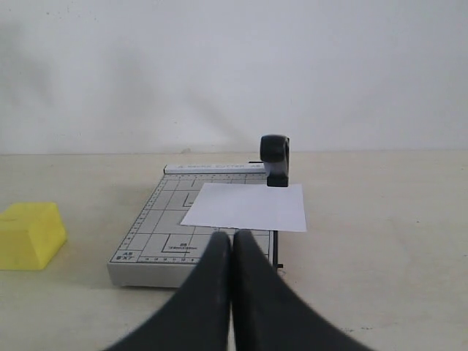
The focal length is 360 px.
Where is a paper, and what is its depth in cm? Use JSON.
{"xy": [241, 206], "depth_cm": 46.4}
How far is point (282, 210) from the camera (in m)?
0.446
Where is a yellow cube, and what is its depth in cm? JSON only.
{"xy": [33, 233], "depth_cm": 42.5}
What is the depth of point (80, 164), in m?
0.714
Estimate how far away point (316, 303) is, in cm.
36.3
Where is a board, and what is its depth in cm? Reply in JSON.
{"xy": [159, 250], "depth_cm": 39.8}
